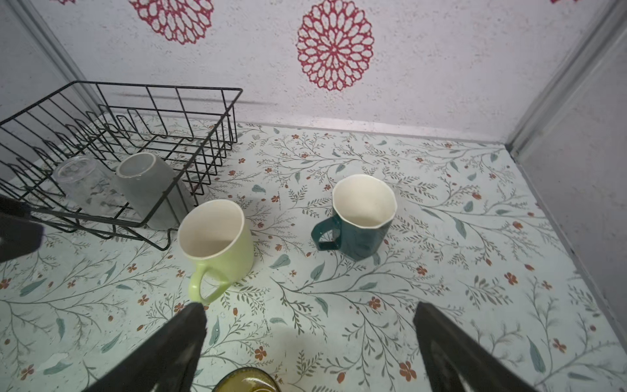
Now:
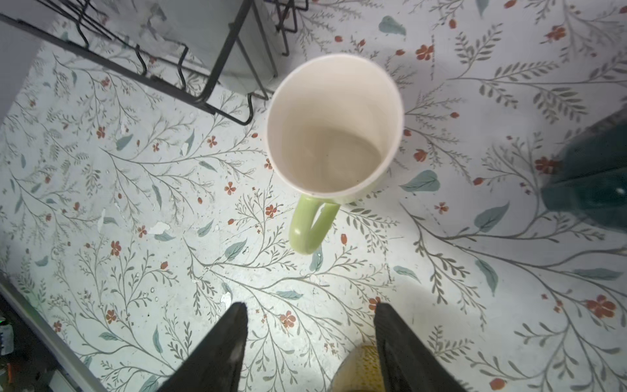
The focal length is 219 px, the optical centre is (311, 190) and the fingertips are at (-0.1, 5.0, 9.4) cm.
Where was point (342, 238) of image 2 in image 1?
[234, 311]
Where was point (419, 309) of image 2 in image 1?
[288, 344]
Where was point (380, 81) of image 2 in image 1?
[237, 209]
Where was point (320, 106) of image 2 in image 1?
[211, 224]
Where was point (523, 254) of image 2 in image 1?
[336, 286]
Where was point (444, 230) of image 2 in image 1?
[296, 285]
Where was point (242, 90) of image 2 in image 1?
[164, 228]
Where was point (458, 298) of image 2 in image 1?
[310, 326]
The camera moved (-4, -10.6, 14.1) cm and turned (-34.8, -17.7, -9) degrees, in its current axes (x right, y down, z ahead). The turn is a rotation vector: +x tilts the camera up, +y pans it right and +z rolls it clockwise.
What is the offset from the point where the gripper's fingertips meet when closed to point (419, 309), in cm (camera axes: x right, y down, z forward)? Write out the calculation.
Match in image 1: (288, 344)
Lens distortion: small
Without the rotation = (288, 344) rotated by (34.8, 17.7, 9) degrees = (346, 192)
Parallax in y = 192 - 309 = -117 px
Pixels from centre = 192 - 190 = 2 px
Depth = (focal length * move down - pixels from centre * move ahead) / parallax = (219 * (-10.6) - 2 * 14.1) / (-117) = (-2321.4 - 28.2) / (-117) = -2349.6 / (-117) = 20.1 cm
Right of the camera ~ 9.9 cm
Down from the camera ~ 10.2 cm
Offset = (right, down, depth) - fingertips = (9.9, 10.2, 20.1) - (-0.1, 5.0, 9.4) = (10.0, 5.2, 10.7) cm
If I closed now, would that point be between the fingertips? no
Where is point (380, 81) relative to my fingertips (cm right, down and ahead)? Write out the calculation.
Match in image 1: (237, 209)
Lens distortion: small
Without the rotation = (237, 209) rotated by (34.8, 17.7, 9) degrees = (313, 59)
Parallax in x = 313 - 380 = -67 px
Pixels from centre = 313 - 311 = 2 px
Depth = (focal length * move right - pixels from centre * move ahead) / parallax = (219 * (-4) - 2 * 14.1) / (-67) = (-876 - 28.2) / (-67) = -904.2 / (-67) = 13.5 cm
Right of the camera ~ 4.3 cm
Down from the camera ~ -6.3 cm
Offset = (right, down, depth) - fingertips = (4.3, -6.3, 13.5) - (-0.1, 5.0, 9.4) = (4.4, -11.3, 4.1) cm
If I closed now, would that point be between the fingertips? no
